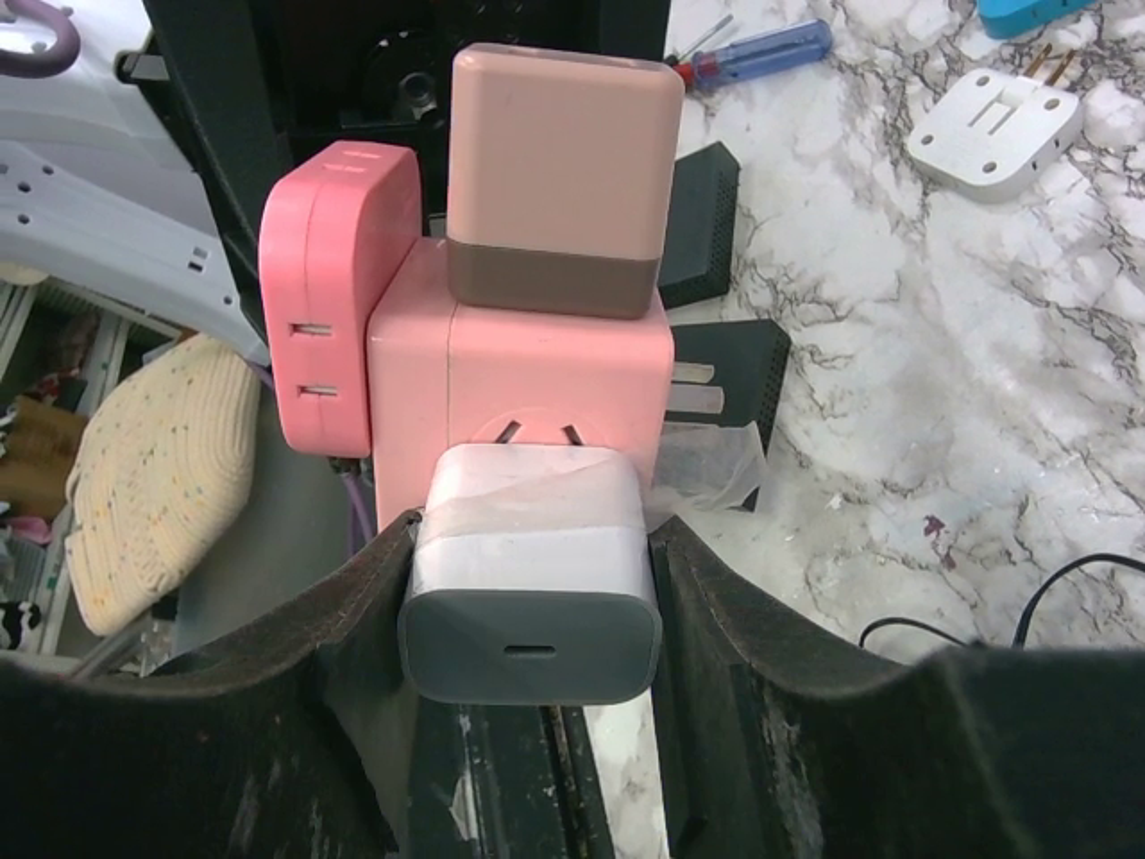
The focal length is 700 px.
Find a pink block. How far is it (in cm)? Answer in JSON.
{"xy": [344, 215], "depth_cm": 12.0}
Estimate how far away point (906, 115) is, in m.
0.389
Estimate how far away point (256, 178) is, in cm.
16.4
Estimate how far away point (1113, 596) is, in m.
0.255
